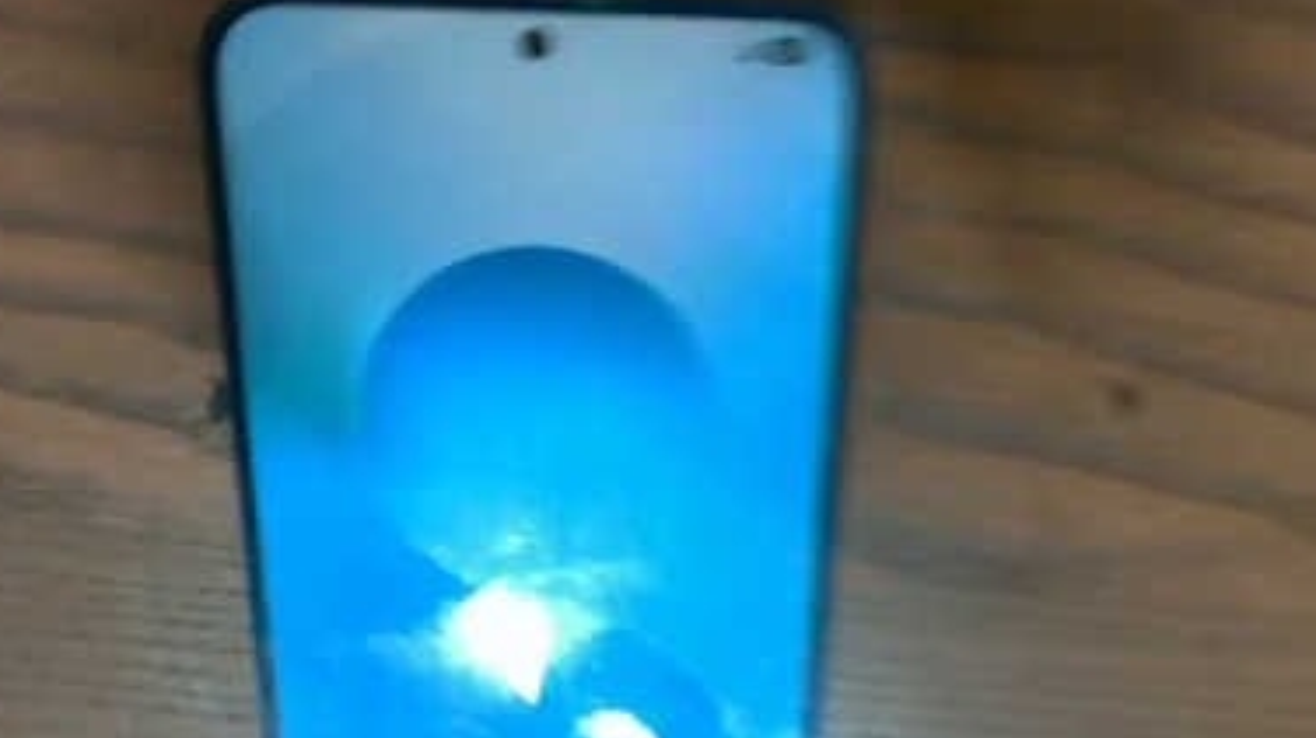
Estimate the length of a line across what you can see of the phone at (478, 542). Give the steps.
True span ≈ 7.3 cm
Opposite edges: (250, 542), (827, 542)
Span in the image = 827 - 250 = 577 px
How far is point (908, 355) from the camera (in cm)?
14.9
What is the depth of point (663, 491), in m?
0.143
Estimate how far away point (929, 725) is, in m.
0.167
